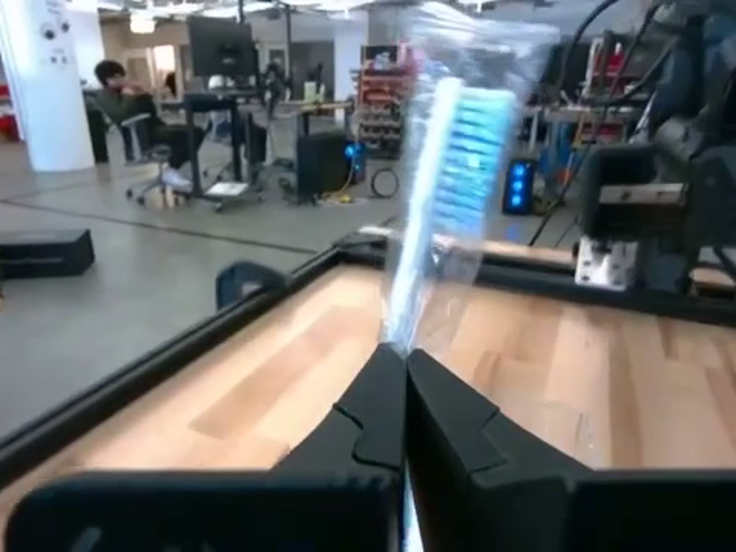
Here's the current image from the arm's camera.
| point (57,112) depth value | 536.9 centimetres |
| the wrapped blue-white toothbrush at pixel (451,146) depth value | 11.2 centimetres |
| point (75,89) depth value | 543.0 centimetres |
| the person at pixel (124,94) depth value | 439.6 centimetres |
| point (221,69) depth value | 391.1 centimetres |
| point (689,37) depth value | 34.9 centimetres |
